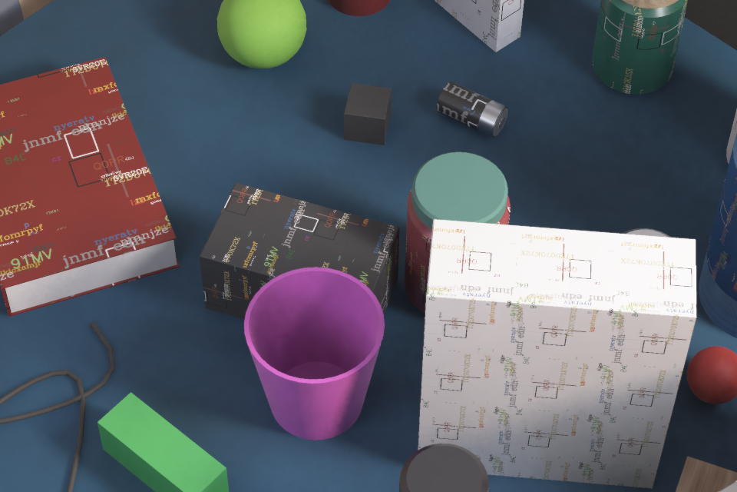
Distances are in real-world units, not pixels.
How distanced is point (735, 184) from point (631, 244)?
0.465 ft

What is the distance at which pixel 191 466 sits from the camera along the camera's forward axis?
122.9 cm

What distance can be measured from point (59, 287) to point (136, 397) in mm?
125

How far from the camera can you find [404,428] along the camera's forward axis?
1.288 meters

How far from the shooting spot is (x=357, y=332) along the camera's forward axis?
1275mm

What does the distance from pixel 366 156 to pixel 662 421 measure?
1.163ft

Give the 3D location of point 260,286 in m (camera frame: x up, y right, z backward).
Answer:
(-0.028, -0.075, -1.300)

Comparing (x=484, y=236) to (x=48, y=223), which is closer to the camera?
(x=484, y=236)

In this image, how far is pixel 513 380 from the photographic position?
117.0cm

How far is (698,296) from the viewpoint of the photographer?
4.449 feet

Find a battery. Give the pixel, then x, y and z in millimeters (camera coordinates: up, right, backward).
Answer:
[472, 109], at (104, 79, -1431)

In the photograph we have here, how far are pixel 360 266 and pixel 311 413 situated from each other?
0.113 metres

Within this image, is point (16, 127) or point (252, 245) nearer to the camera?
point (252, 245)

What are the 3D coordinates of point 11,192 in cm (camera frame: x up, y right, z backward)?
(3.9, -26.0, -136.4)

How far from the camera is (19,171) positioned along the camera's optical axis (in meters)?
1.376

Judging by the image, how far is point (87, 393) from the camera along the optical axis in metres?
1.299

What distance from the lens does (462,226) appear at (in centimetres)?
113.6

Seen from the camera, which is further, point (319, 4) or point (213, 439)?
point (319, 4)

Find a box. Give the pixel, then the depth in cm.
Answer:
(555, 348), 113.8 cm
